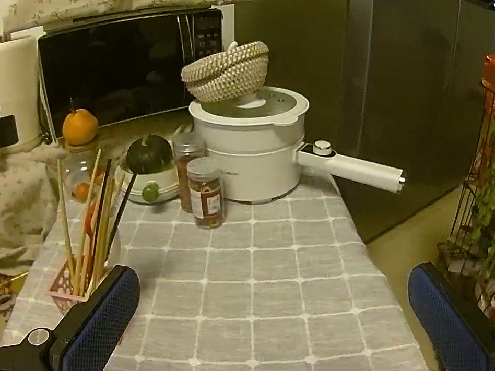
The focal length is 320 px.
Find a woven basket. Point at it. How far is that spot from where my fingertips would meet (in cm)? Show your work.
Where the fingertips would meet: pixel (278, 263), depth ≈ 12.9 cm
Woven basket: pixel (227, 69), depth ≈ 53.7 cm
Forward = object depth - fingertip depth = 53.7 - 12.9 = 40.8 cm
Right of the fingertips ≈ -8.6 cm
Down from the fingertips ≈ -22.0 cm
Distance = sqrt(forward^2 + right^2 + down^2) = sqrt(40.8^2 + (-8.6)^2 + (-22.0)^2) = 47.1 cm
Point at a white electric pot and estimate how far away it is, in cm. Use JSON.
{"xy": [258, 147], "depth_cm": 55.5}
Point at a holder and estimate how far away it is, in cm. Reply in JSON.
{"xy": [68, 286], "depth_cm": 33.5}
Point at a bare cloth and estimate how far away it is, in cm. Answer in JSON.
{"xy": [274, 320], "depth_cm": 39.8}
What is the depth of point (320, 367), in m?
0.333
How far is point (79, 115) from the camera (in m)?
0.544
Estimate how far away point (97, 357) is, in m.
0.073
